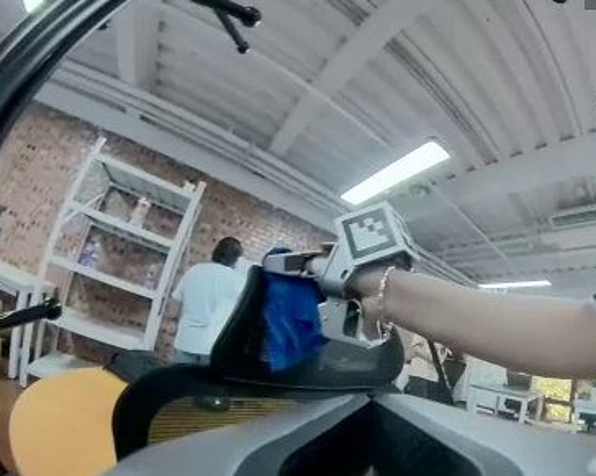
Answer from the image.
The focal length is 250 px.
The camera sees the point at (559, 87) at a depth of 103.0 centimeters.
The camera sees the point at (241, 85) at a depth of 231.4 centimeters.
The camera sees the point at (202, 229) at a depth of 274.9 centimeters.
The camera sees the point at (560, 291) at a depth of 257.7 centimeters.
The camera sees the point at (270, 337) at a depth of 29.1 centimeters.
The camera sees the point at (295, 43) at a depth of 173.7 centimeters.
